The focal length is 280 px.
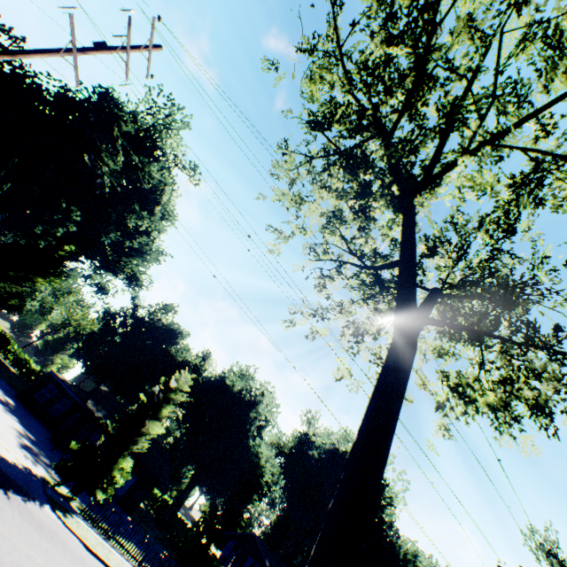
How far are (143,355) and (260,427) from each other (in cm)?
2431

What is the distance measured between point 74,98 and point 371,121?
31009 millimetres

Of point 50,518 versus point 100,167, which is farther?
point 100,167

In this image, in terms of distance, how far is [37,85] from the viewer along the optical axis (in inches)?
1067

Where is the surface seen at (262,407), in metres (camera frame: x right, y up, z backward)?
(-3.05, -18.12, -41.56)

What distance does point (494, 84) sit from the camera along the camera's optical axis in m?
7.00

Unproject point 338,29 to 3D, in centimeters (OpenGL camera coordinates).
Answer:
(236, 1081, -1207)

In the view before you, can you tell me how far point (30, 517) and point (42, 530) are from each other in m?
0.65

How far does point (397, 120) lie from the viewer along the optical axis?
10047mm

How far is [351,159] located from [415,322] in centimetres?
686

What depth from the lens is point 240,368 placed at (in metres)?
45.1

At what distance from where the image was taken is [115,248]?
1743 inches

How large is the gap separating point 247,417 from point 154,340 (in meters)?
23.4

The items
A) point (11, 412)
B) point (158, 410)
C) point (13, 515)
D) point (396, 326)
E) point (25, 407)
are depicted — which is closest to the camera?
point (396, 326)

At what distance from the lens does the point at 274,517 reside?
6550cm

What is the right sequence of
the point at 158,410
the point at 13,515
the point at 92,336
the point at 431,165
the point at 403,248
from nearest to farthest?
the point at 403,248 < the point at 431,165 < the point at 13,515 < the point at 158,410 < the point at 92,336

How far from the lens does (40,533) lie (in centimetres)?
1047

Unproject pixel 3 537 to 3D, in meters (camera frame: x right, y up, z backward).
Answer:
(-8.43, -7.63, -8.52)

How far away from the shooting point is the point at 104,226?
3853cm

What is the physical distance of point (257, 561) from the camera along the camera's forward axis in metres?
35.8

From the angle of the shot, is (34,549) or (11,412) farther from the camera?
(11,412)

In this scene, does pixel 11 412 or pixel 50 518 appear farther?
pixel 11 412

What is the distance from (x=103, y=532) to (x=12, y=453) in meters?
6.62
